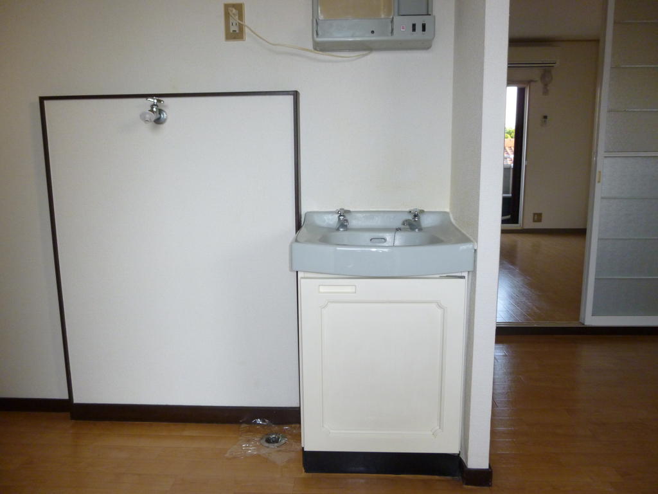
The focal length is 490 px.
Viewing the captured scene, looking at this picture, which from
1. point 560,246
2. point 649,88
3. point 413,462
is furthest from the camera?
point 560,246

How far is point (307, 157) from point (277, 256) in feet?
1.48

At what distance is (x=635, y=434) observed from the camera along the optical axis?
2066mm

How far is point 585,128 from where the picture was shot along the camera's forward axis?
707 cm

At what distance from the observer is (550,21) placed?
5.77 m

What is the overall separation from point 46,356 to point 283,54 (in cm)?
174

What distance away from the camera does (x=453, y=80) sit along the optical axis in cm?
201

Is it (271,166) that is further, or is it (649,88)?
(649,88)

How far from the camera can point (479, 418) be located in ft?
5.61

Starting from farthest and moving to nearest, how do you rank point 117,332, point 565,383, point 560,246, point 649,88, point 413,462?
point 560,246
point 649,88
point 565,383
point 117,332
point 413,462

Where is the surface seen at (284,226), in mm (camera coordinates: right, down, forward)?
(-185, -88, 2037)

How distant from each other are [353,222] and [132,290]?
100 centimetres

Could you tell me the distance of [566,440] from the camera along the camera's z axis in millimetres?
2023

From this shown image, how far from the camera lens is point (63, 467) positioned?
6.15 ft

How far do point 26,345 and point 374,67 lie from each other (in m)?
2.01

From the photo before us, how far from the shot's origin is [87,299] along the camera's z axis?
83.6 inches

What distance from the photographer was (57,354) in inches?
88.7

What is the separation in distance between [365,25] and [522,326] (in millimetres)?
2315

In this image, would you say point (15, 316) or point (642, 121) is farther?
point (642, 121)

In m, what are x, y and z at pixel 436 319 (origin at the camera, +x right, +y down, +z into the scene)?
(0.37, 0.25, 1.68)

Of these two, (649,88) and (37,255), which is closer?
(37,255)

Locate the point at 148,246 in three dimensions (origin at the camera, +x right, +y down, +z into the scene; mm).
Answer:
(-772, -4, 2072)

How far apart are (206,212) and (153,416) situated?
0.96 m
